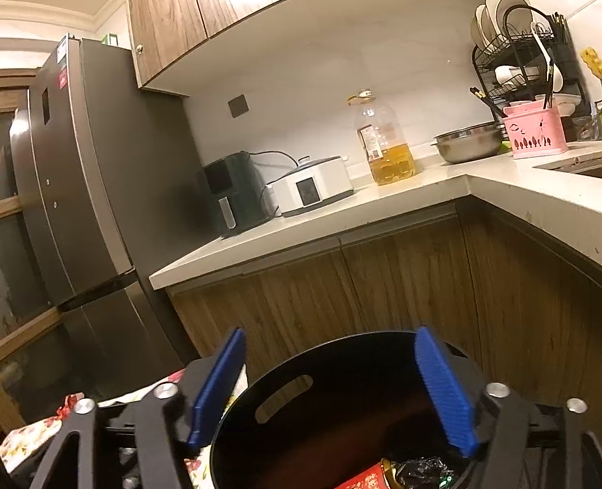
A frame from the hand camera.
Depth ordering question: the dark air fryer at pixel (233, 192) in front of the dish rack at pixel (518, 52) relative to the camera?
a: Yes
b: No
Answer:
b
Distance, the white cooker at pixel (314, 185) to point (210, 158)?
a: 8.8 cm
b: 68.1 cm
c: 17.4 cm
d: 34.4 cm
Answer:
b
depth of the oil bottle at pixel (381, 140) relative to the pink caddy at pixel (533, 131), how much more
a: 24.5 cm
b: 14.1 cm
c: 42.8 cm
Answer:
c
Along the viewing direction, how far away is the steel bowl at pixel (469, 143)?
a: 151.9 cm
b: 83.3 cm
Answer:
b
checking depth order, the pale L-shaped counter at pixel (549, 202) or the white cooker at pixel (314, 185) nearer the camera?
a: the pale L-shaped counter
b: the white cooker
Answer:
a
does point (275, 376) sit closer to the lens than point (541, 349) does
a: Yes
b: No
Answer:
a
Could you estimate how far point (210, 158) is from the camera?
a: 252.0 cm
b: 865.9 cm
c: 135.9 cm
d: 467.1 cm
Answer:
c
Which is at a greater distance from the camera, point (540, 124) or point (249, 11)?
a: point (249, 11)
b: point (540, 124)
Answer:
a
